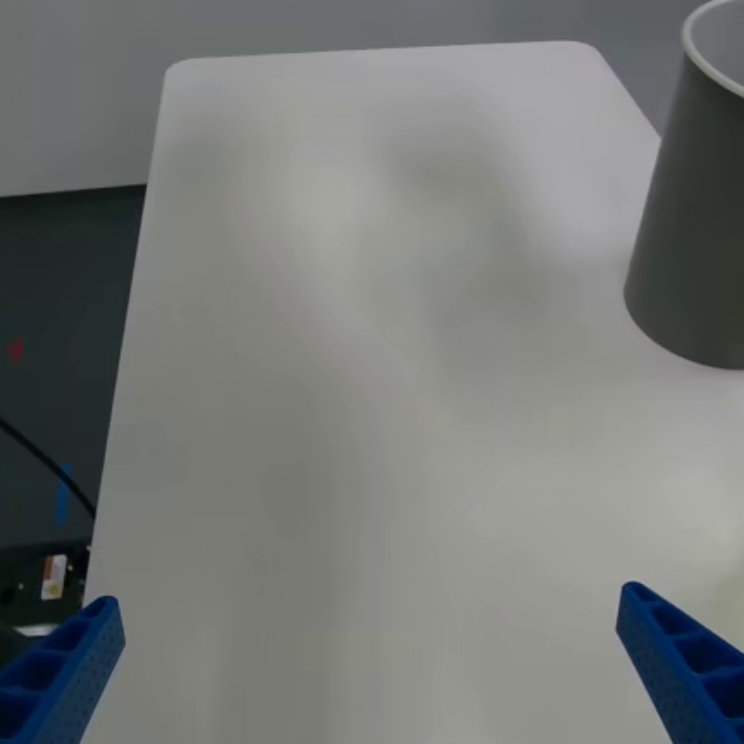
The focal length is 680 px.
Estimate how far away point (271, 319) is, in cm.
60.6
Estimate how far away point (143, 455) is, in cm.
51.1
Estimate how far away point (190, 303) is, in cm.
61.6
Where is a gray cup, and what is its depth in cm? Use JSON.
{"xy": [715, 245], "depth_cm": 49.0}
